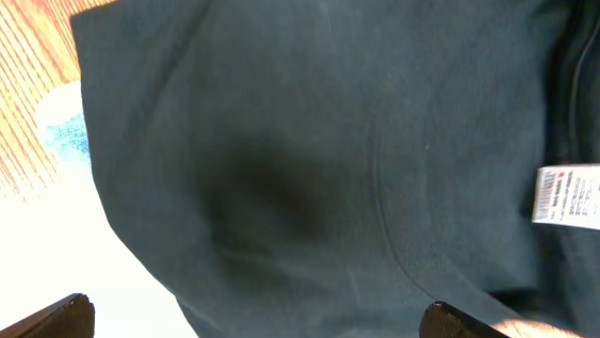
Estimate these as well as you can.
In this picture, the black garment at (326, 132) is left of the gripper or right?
right
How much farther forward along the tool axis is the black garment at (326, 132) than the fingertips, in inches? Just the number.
3.5
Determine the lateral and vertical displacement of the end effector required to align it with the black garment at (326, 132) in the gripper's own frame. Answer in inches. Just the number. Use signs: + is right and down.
(1.3, -1.0)
